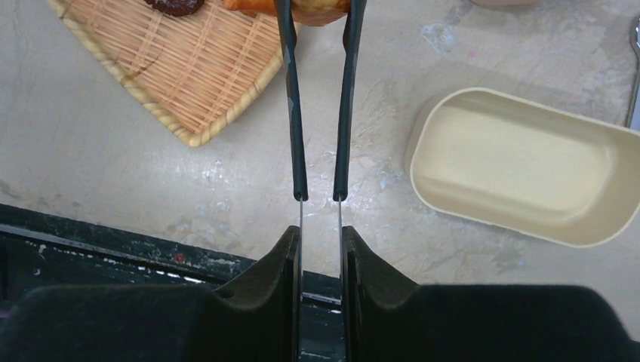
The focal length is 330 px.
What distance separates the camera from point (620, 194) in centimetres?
27.9

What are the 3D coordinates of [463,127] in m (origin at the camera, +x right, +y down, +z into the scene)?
(0.120, -0.051, 0.287)

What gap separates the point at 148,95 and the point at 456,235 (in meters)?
0.307

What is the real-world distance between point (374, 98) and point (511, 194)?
15.9 centimetres

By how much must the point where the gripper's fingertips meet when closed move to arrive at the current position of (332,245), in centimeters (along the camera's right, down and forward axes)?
(0.8, 3.5, 18.7)

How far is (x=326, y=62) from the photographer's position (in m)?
0.282

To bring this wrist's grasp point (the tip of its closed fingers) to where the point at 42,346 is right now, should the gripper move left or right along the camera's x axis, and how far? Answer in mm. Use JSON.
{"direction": "left", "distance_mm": 25}

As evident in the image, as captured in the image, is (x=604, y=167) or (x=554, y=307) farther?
(x=604, y=167)

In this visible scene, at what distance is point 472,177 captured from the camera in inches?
11.98

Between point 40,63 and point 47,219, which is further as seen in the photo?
point 47,219

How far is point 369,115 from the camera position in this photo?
0.294 metres

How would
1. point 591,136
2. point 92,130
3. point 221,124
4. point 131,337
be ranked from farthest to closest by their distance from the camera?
point 92,130
point 591,136
point 221,124
point 131,337

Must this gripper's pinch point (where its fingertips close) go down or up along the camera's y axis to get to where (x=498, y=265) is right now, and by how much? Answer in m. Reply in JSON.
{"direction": "down", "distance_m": 0.056}

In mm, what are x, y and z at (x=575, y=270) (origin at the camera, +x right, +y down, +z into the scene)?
(253, 86, 329)

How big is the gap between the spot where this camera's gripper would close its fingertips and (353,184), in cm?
17.1

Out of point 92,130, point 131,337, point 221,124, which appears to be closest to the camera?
point 131,337

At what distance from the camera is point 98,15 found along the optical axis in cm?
25.7

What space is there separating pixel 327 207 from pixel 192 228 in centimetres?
14.3

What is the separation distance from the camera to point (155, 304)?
3.3 centimetres

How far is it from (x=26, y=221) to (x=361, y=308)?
16.70 inches

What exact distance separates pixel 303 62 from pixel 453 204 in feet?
0.624

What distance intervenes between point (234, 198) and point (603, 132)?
33.6cm

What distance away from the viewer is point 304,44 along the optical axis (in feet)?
0.916

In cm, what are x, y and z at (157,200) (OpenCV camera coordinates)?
(-17.1, 1.6, 33.1)

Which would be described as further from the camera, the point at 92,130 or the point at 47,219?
the point at 47,219

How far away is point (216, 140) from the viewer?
0.308m

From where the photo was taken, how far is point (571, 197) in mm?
306
